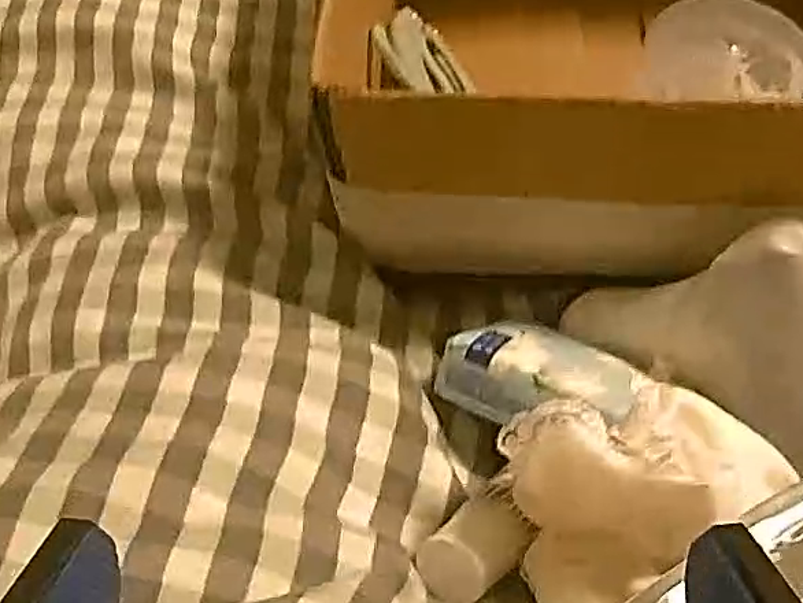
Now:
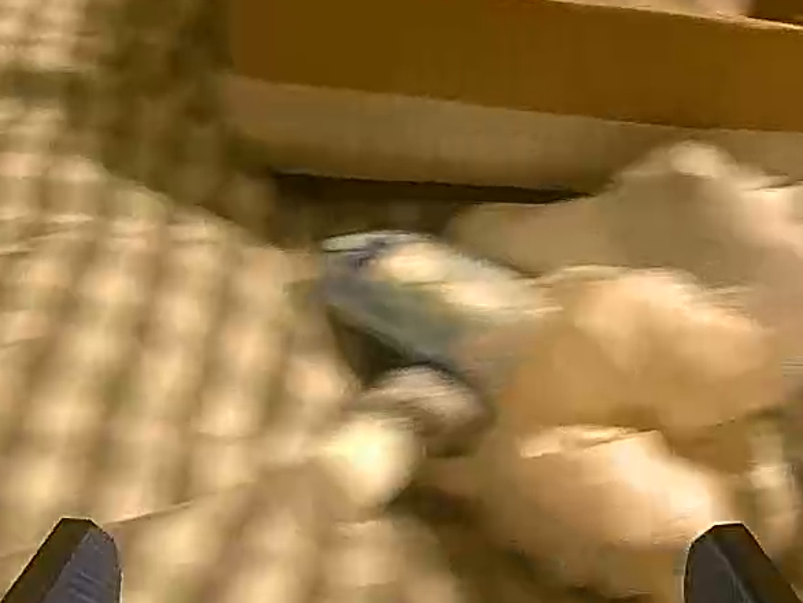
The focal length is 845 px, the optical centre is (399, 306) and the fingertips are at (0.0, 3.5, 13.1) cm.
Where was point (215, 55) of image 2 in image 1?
[330, 164]
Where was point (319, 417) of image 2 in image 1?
[439, 503]
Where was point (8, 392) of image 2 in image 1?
[149, 491]
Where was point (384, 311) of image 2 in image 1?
[494, 400]
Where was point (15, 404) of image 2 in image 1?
[156, 502]
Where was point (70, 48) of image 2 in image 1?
[192, 161]
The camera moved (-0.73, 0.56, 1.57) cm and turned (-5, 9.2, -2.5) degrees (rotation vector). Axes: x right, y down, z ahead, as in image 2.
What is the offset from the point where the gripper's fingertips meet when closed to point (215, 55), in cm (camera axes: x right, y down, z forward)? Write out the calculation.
Same point in image 1: (330, 164)
Lens distortion: too large to triangulate
Depth ≈ 23.7 cm
Right of the camera ≈ -5.4 cm
Down from the camera ≈ -7.4 cm
From the fingertips = (right, down, depth) − fingertips = (-5.4, -7.4, 23.7) − (0.0, 3.5, 13.1) = (-5.4, -10.9, 10.6) cm
Would closing now pinch that exact spot? no
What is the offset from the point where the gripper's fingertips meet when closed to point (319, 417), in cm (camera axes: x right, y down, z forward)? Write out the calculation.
Same point in image 1: (439, 503)
Lens distortion: too large to triangulate
Depth ≈ 20.9 cm
Right of the camera = (x − centre x) × depth ÷ focal length = (319 − 399) × 20.9 ÷ 845 = -2.0 cm
Down from the camera = (y − centre y) × depth ÷ focal length = (417 − 306) × 20.9 ÷ 845 = 2.7 cm
From the fingertips = (right, down, depth) − fingertips = (-2.0, 2.7, 20.9) − (0.0, 3.5, 13.1) = (-2.0, -0.8, 7.8) cm
Would closing now pinch that exact spot? no
